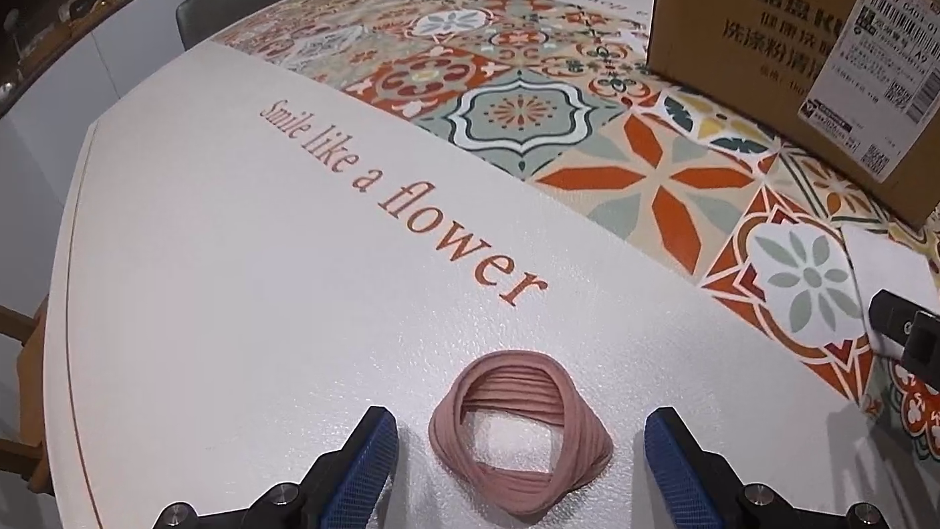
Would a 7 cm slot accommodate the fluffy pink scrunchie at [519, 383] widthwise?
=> yep
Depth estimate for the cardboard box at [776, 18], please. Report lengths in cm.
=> around 16.3 cm
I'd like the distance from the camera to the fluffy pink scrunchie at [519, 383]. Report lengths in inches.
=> around 4.9 in
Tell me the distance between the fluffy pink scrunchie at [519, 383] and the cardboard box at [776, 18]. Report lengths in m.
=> around 0.250 m
